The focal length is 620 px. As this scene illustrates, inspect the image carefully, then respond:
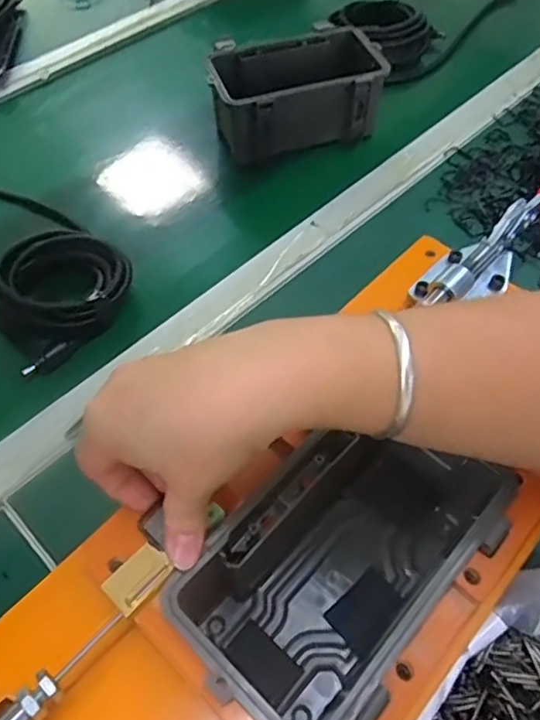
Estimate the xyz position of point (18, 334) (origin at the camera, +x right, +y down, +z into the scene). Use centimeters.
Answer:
(-20.9, -2.1, 50.5)

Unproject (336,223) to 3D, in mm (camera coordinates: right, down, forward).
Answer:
(64, -130, 584)

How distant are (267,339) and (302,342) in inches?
0.61

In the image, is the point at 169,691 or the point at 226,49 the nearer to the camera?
the point at 169,691

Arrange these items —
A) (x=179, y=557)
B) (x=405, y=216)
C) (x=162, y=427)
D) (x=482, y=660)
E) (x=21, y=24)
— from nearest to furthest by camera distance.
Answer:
(x=162, y=427) < (x=179, y=557) < (x=482, y=660) < (x=405, y=216) < (x=21, y=24)

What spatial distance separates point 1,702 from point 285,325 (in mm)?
223

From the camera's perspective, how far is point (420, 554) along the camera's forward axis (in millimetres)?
384

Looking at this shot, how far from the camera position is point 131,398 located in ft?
0.859

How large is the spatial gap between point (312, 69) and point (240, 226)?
184mm

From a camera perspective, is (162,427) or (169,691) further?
(169,691)

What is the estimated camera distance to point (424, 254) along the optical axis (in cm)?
45.9

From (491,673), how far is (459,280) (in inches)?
8.83

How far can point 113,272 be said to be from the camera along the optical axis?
0.522 metres

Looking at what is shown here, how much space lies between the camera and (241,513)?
332 mm

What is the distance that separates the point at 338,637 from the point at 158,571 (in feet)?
0.392

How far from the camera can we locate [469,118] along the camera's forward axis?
65.9 cm

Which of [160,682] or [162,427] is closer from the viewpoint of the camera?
[162,427]

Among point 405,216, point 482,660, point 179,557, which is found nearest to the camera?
point 179,557

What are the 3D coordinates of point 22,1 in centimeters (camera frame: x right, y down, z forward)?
(-34.6, -50.0, 83.2)

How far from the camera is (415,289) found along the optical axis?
42.1 centimetres

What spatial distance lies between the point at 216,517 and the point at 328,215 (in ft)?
1.180

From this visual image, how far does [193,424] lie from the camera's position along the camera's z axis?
0.251 meters

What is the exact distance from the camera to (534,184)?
0.603 meters
